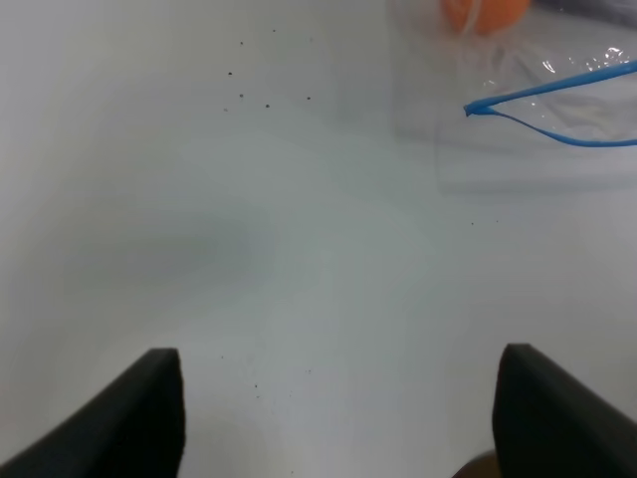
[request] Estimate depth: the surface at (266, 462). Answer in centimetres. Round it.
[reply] 33 centimetres.
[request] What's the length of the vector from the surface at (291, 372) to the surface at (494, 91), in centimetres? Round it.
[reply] Best guess: 29 centimetres.
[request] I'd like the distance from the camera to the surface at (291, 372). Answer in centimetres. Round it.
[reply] Roughly 36 centimetres.
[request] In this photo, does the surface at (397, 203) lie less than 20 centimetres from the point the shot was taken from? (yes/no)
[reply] no
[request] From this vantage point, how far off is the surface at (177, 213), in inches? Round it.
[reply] It's 17 inches away.
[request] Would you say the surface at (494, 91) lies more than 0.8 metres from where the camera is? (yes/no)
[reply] no
